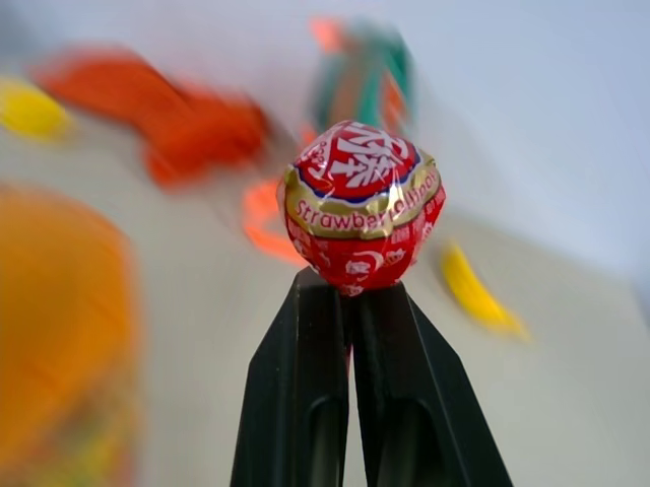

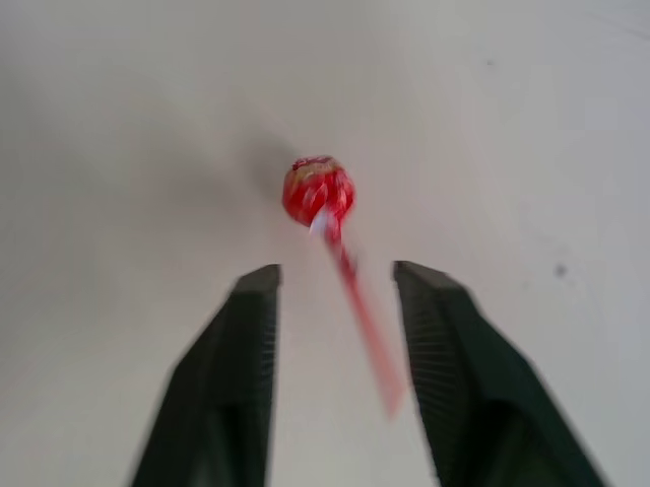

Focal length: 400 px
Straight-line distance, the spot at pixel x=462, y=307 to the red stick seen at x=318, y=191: 74 mm.
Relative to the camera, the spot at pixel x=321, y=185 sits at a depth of 136 mm.
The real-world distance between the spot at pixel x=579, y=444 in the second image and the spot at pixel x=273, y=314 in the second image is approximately 57 mm.
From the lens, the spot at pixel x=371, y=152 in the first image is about 70 mm away.
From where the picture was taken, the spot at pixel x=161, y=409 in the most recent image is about 65 mm away.
